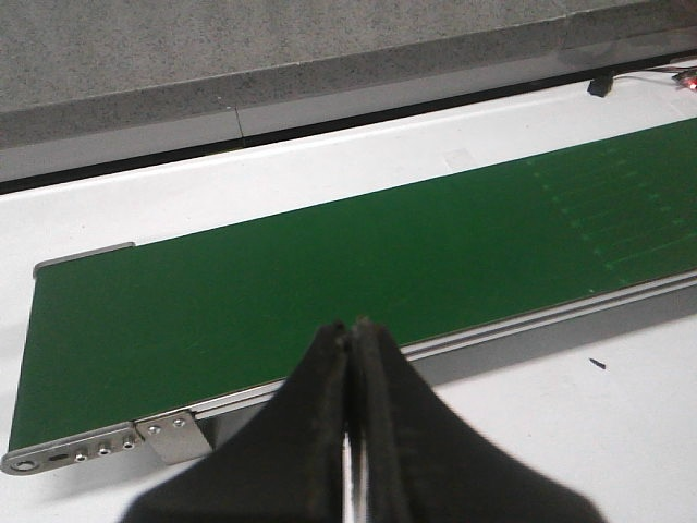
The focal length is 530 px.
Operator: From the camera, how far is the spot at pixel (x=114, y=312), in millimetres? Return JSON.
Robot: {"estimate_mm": 388}
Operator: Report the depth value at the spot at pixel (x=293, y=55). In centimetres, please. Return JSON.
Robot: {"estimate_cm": 55.9}
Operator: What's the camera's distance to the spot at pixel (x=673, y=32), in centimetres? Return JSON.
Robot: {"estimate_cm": 63.9}
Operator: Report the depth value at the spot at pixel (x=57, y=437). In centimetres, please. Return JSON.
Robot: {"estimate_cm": 32.8}
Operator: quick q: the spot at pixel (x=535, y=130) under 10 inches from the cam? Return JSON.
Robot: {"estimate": false}
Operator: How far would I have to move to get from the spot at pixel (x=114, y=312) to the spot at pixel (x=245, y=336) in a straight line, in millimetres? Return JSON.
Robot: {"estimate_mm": 101}
